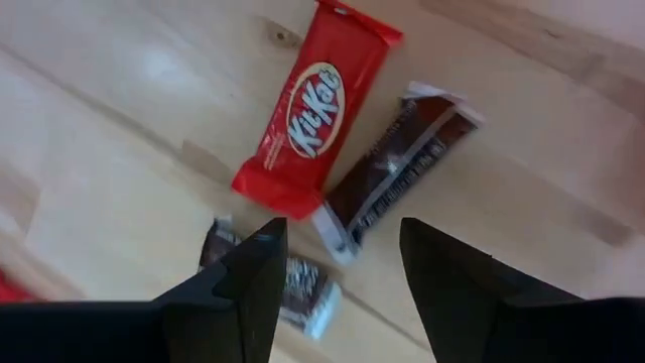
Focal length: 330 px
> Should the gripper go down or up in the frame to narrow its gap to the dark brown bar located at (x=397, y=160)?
up
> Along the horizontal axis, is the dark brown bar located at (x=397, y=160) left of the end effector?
no
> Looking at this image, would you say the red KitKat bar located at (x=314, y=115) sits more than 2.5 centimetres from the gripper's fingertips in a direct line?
yes
